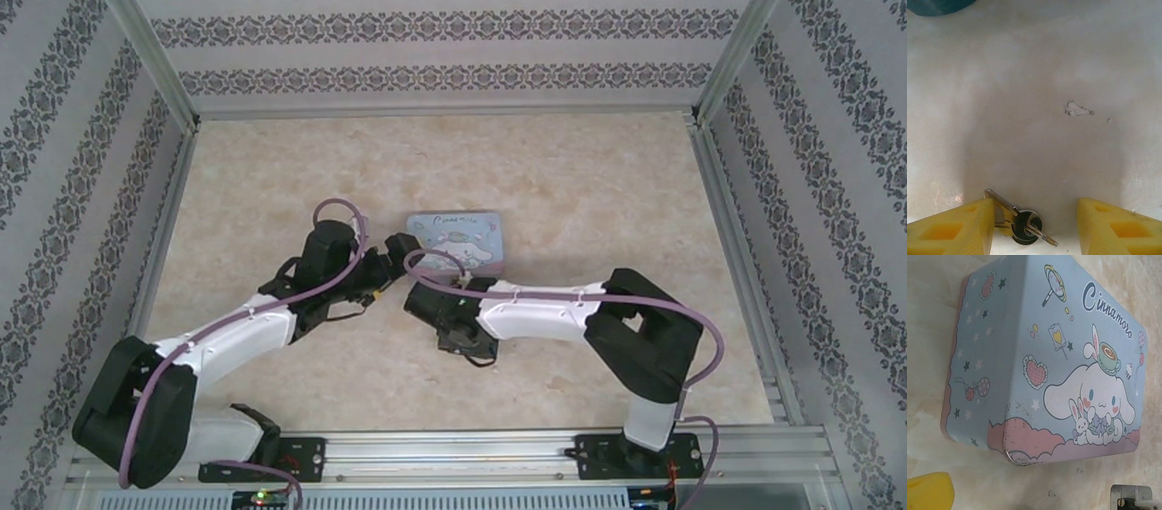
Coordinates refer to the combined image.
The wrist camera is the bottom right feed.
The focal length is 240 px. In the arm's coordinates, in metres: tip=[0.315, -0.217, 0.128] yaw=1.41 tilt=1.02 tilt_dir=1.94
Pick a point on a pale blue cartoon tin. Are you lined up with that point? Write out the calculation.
Pale blue cartoon tin: pixel (1049, 355)
Going straight down, the gripper lands at: (993, 465)
Error right in the picture ≈ 0.028 m
Error up in the picture ≈ 0.059 m
Picture right, in the arm's axes = (cos(yaw), sin(yaw)) = (cos(1.41), sin(1.41)) = (0.160, 0.987)
Picture up, in the arm's axes = (-sin(yaw), cos(yaw)) = (-0.987, 0.160)
Move = error right * picture right + error up * picture up = 0.028 * (0.160, 0.987) + 0.059 * (-0.987, 0.160) = (-0.054, 0.037) m
Goal = tip + move = (0.315, -0.217) + (-0.054, 0.037) = (0.261, -0.180) m
Distance to move = sqrt((-0.054)^2 + 0.037^2) = 0.065 m
Lined up (within 0.02 m)? 0.065 >= 0.02, so no
